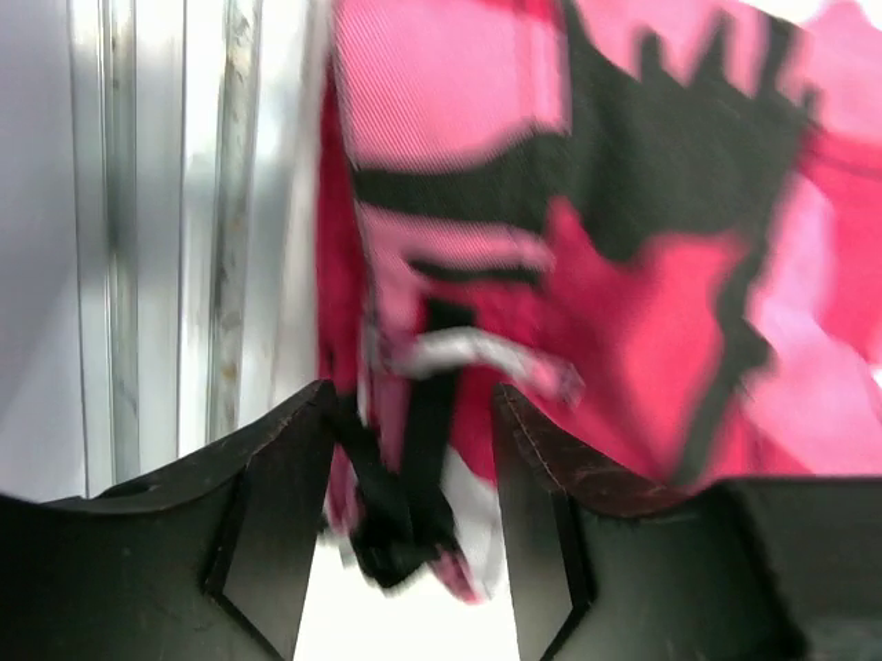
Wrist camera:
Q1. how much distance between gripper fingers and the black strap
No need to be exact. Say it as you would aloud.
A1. Thirty-eight millimetres.

